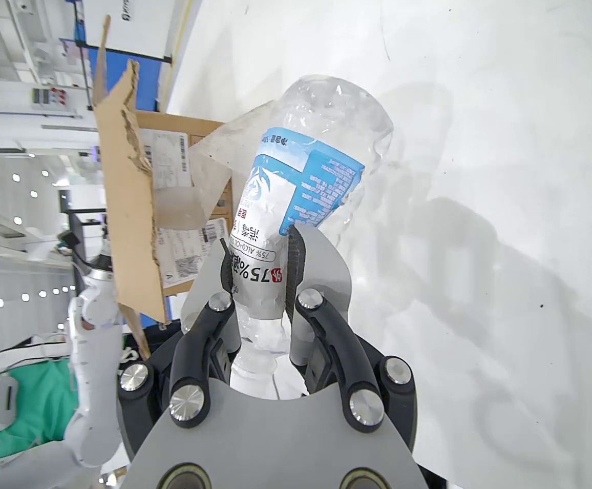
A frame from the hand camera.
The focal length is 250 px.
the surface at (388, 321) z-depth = 175mm.
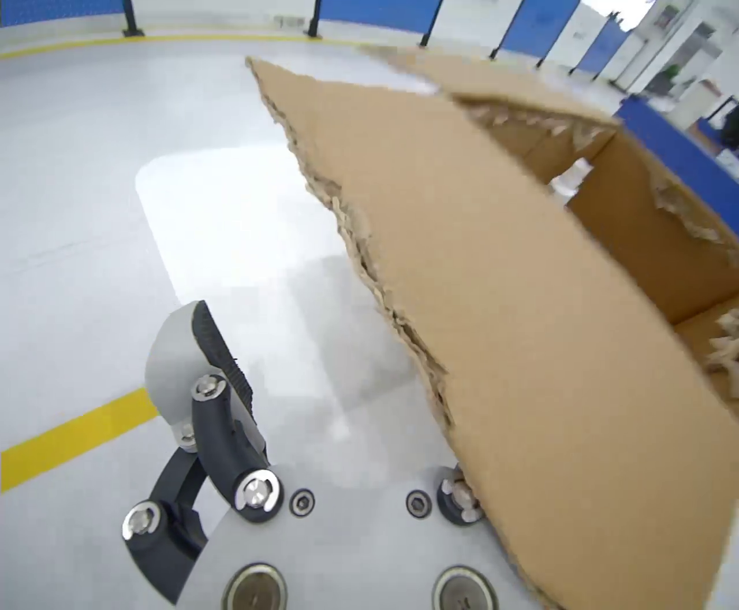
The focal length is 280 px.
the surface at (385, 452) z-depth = 201mm.
